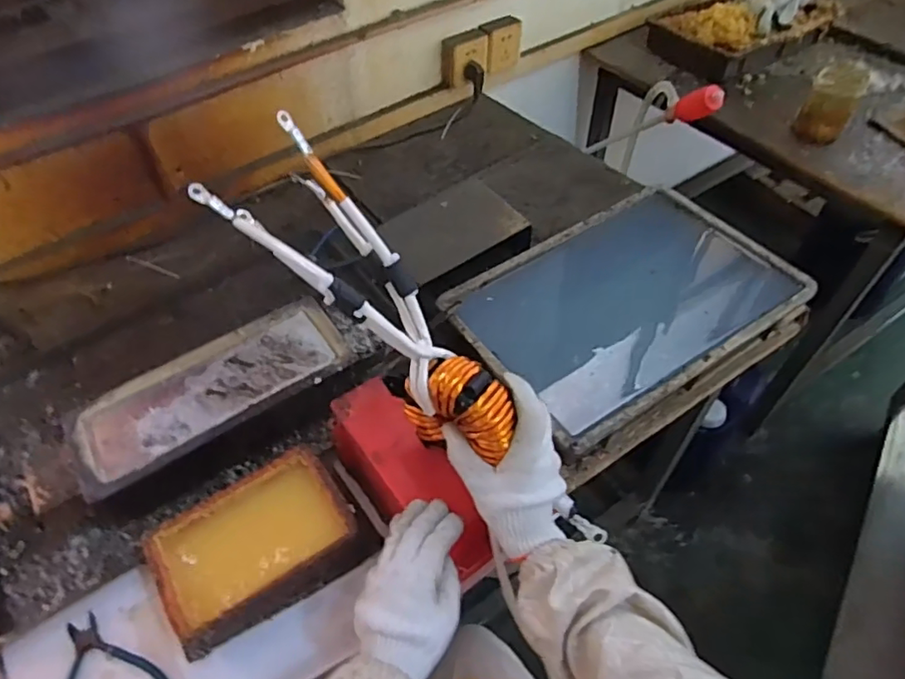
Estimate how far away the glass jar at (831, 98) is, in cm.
111.2
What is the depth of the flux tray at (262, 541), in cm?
64.8
